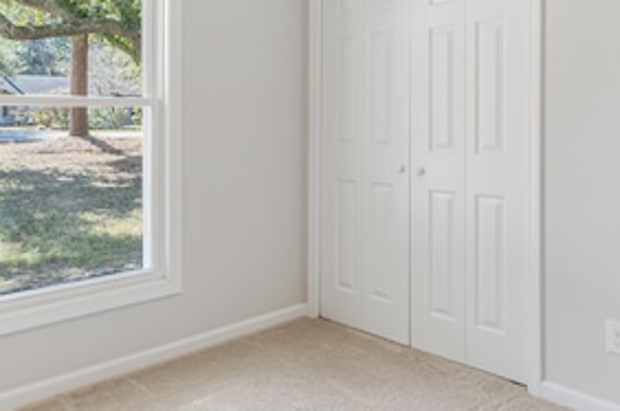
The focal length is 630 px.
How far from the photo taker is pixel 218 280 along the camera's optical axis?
3.30m

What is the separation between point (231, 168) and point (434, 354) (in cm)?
138

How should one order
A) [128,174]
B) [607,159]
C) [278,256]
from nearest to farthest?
1. [607,159]
2. [128,174]
3. [278,256]

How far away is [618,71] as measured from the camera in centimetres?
243

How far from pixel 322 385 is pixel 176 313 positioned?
80 cm

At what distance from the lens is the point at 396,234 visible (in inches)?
131

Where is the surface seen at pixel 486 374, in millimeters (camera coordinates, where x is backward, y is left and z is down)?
(-2983, -796, 750)

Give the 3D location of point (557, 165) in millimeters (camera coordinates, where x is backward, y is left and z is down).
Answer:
(-2639, -1018, -175)

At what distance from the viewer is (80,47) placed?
2.71 metres

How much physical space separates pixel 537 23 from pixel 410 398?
166cm

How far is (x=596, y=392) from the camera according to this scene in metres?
2.63

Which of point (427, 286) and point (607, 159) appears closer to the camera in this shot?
point (607, 159)

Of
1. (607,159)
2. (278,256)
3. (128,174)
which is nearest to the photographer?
(607,159)

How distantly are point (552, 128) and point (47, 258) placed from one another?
222cm

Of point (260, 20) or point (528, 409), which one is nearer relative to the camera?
point (528, 409)

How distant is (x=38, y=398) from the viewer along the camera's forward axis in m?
2.65

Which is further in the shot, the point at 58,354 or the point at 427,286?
the point at 427,286

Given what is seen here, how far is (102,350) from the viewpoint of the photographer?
2.86 m

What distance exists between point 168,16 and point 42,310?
4.75ft

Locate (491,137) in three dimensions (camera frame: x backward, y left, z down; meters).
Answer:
(-2.87, -0.82, -0.32)

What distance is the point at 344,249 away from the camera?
360cm

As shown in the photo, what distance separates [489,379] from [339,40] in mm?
1874

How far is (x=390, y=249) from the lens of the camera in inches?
133
